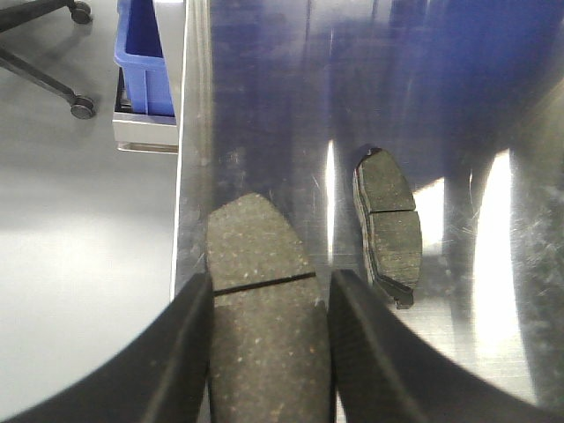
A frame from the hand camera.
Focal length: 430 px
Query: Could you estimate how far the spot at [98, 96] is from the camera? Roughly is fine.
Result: 128 cm.
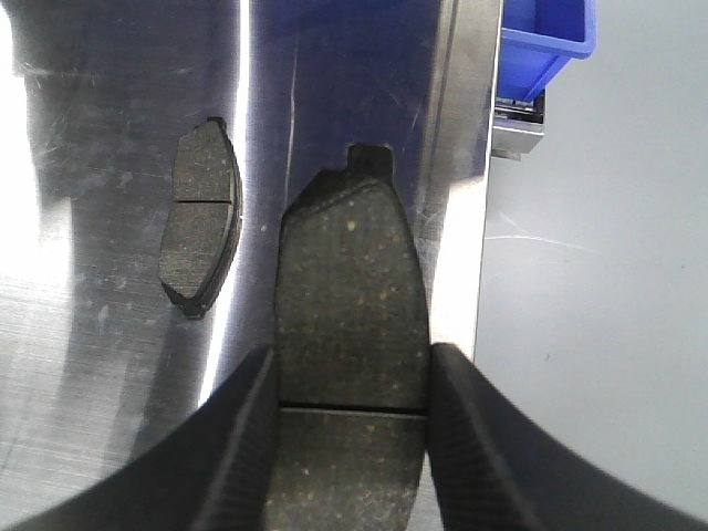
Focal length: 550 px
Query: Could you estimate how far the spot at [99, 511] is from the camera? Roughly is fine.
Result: 6 cm.
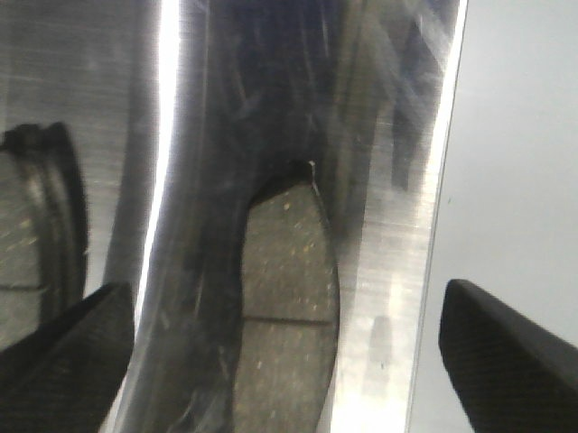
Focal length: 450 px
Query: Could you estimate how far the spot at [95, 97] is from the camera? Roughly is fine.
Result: 18 cm.
